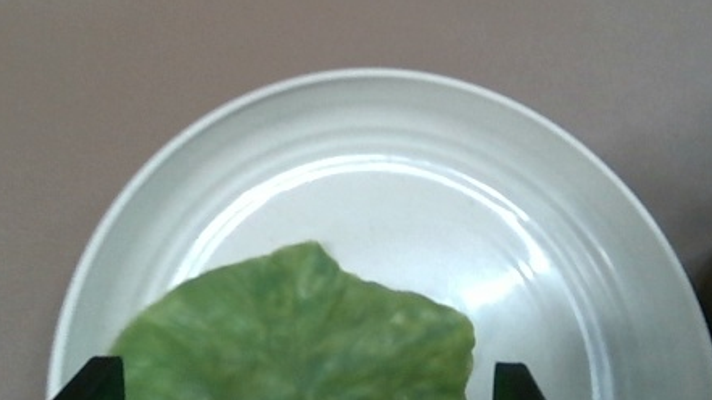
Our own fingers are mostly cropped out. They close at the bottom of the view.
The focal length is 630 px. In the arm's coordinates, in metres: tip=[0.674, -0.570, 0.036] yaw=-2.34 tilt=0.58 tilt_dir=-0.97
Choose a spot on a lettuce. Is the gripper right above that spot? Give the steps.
Lettuce: pixel (294, 387)
Spot straight below the gripper: (308, 393)
Gap right in the image ≈ -0.003 m
Gap up in the image ≈ 0.001 m
Image right, in the arm's axes = (cos(yaw), sin(yaw)) = (cos(-2.34), sin(-2.34)) = (-0.696, -0.718)
Image up, in the arm's axes = (-sin(yaw), cos(yaw)) = (0.718, -0.696)
Move = gap right · image right + gap up · image up = -0.003 · (-0.696, -0.718) + 0.001 · (0.718, -0.696) = (0.003, 0.001) m
Target = tip + move = (0.674, -0.570) + (0.003, 0.001) = (0.677, -0.569) m
Length of the move = √(0.003² + 0.001²) = 0.003 m
Lined up (within 0.02 m)? 0.003 < 0.02, so yes
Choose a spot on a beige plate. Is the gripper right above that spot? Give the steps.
Beige plate: pixel (393, 150)
Spot straight below the gripper: (308, 393)
Gap right in the image ≈ 0.031 m
Gap up in the image ≈ 0.086 m
Image right, in the arm's axes = (cos(yaw), sin(yaw)) = (cos(-2.34), sin(-2.34)) = (-0.696, -0.718)
Image up, in the arm's axes = (-sin(yaw), cos(yaw)) = (0.718, -0.696)
Move = gap right · image right + gap up · image up = 0.031 · (-0.696, -0.718) + 0.086 · (0.718, -0.696) = (0.040, -0.082) m
Target = tip + move = (0.674, -0.570) + (0.040, -0.082) = (0.714, -0.652) m
Length of the move = √(0.040² + (-0.082)²) = 0.091 m
Lined up (within 0.02 m)? 0.091 ≥ 0.02, so no
